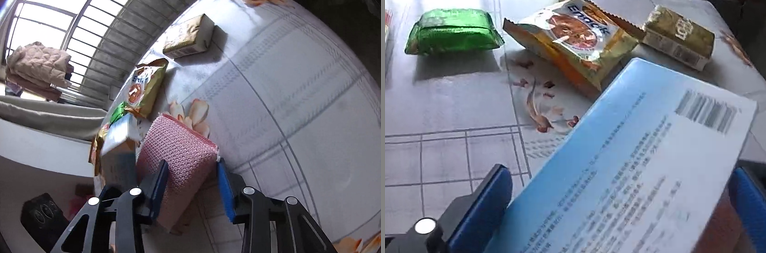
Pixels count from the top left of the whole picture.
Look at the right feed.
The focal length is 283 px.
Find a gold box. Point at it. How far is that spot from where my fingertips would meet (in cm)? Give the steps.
Where the fingertips would meet: pixel (616, 167), depth ≈ 13.1 cm
Gold box: pixel (679, 38), depth ≈ 27.3 cm
Forward = object depth - fingertip depth = 27.3 - 13.1 = 14.2 cm
Right of the fingertips ≈ 6.3 cm
Down from the fingertips ≈ -9.1 cm
Straight-line distance = √(forward² + right² + down²) = √(14.2² + 6.3² + (-9.1)²) = 18.0 cm
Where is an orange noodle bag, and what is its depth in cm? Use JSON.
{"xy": [576, 40], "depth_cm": 22.0}
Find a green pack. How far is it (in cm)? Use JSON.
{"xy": [452, 31], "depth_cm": 18.1}
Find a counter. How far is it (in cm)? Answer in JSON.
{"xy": [443, 152], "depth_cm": 14.2}
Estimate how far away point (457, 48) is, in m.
0.187
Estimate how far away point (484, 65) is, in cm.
20.0
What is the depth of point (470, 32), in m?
0.189
